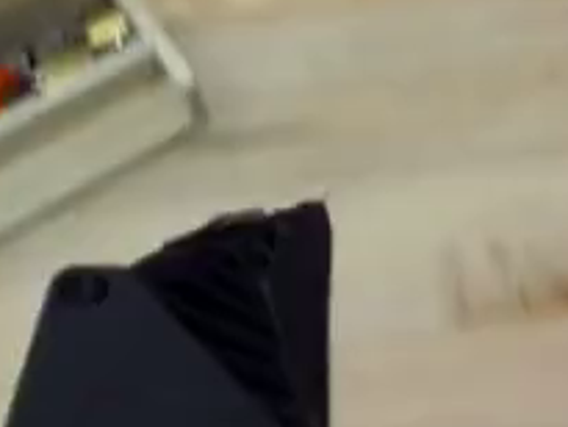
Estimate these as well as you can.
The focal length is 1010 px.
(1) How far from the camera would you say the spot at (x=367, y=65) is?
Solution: 594 mm.
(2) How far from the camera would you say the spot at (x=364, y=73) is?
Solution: 591 mm.
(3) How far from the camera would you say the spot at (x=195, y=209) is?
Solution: 562 mm.
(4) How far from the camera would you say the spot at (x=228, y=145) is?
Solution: 579 mm.
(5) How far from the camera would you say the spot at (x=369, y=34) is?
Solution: 605 mm.
